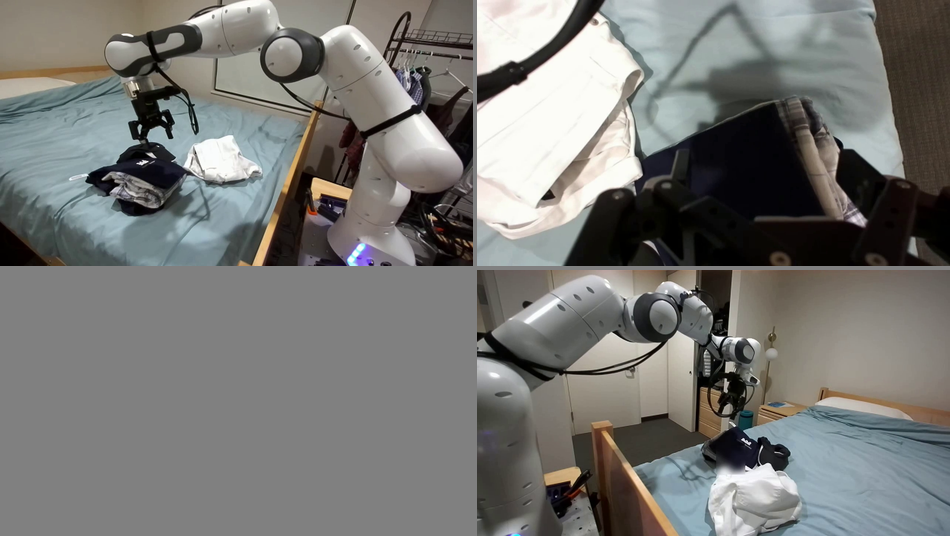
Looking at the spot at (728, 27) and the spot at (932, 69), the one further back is the spot at (932, 69).
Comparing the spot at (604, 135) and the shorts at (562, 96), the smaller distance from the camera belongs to the shorts at (562, 96).
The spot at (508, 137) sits 28.5cm from the camera.
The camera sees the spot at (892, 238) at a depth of 7.7cm.
